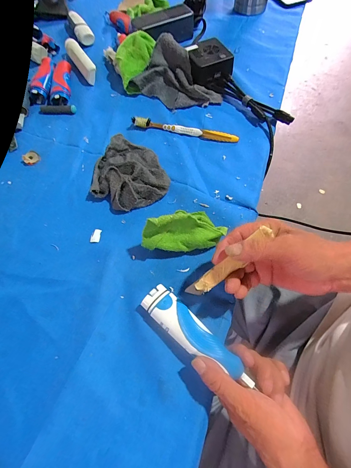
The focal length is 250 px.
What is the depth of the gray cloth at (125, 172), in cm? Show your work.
Opposite edges: (98, 158), (162, 198)
Physical size across the view ≈ 11.8 cm
Size in pixels = √((162 - 98)² + (198 - 158)²) = 75 px
Distance from the camera = focal length × physical size / size in pixels = 250 × 11.8 / 75 = 39.3 cm
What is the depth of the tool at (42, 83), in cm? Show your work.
Opposite edges: (47, 57), (38, 104)
Physical size across the view ≈ 9.8 cm
Size in pixels = √((47 - 38)² + (104 - 57)²) = 48 px
Distance from the camera = focal length × physical size / size in pixels = 250 × 9.8 / 48 = 51.0 cm
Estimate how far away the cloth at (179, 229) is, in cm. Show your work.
Opposite edges: (142, 231), (227, 231)
Physical size across the view ≈ 11.0 cm
Size in pixels = 227 - 142 = 85 px
Distance from the camera = focal length × physical size / size in pixels = 250 × 11.0 / 85 = 32.4 cm
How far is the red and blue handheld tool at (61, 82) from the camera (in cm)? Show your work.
Opposite edges: (62, 59), (60, 105)
Physical size across the view ≈ 9.2 cm
Size in pixels = √((62 - 60)² + (105 - 59)²) = 46 px
Distance from the camera = focal length × physical size / size in pixels = 250 × 9.2 / 46 = 50.0 cm
